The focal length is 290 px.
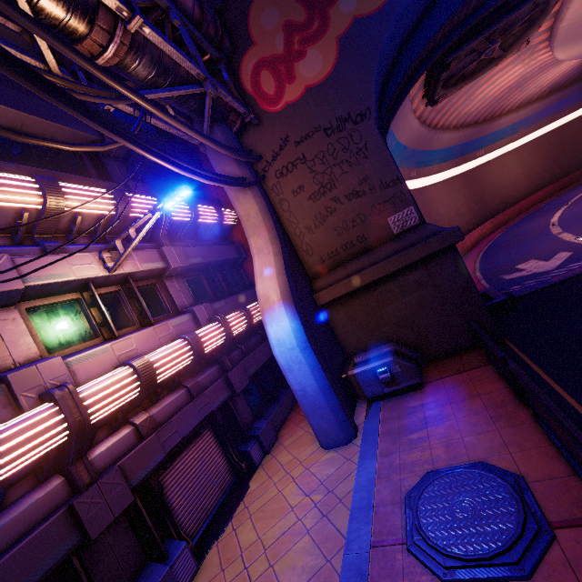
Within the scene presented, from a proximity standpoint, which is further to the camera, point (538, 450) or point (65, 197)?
point (65, 197)

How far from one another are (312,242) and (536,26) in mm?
16924

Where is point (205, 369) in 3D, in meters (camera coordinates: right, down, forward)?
(-2.81, 2.60, 9.62)

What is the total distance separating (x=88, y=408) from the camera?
5.41 metres

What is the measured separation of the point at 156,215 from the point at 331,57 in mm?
8356

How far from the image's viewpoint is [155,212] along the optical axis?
267 inches

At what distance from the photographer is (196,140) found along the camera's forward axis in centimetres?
1030

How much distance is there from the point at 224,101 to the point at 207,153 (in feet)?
5.73

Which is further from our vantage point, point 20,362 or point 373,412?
point 373,412

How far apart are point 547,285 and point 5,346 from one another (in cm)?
1726

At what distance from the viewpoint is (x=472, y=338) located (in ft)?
31.9

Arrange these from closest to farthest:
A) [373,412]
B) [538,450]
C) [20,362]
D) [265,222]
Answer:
[538,450]
[20,362]
[373,412]
[265,222]

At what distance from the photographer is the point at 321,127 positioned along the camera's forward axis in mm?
10539

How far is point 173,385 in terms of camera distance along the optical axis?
823 centimetres

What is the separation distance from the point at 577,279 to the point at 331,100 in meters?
11.6

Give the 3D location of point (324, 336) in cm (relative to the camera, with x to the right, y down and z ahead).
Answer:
(116, 157, 1016)

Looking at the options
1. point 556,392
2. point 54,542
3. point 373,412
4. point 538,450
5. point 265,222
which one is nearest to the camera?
point 54,542

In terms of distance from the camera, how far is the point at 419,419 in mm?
7574

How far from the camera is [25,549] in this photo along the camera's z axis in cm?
439

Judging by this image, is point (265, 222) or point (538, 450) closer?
point (538, 450)

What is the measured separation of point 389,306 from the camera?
34.2ft

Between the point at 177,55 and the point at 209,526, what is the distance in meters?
11.8

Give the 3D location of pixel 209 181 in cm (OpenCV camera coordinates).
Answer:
(-204, -275, 730)
